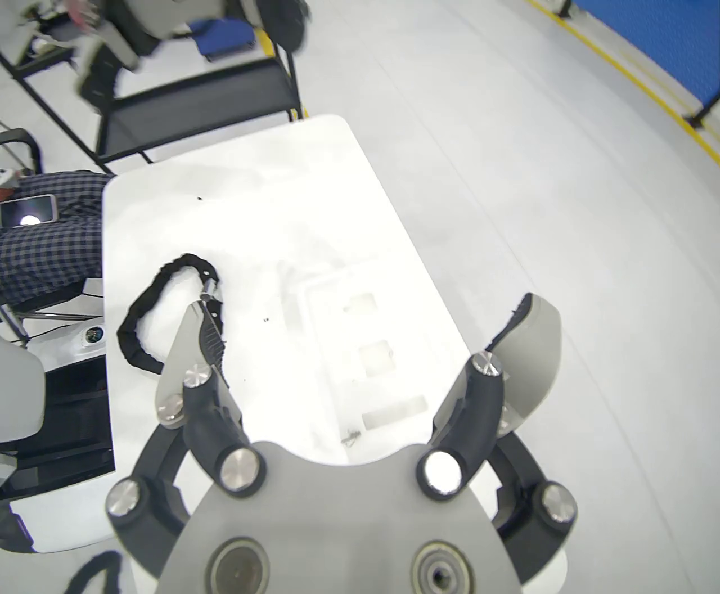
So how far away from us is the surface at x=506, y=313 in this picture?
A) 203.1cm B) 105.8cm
B)
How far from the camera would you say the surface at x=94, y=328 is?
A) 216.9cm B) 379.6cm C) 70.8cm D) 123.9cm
C)
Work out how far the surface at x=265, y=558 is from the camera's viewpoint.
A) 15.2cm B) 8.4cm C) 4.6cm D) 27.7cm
C)
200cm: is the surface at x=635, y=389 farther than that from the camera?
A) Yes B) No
B)
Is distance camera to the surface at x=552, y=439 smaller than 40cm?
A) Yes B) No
B)
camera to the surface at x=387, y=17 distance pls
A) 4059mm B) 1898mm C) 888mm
B)
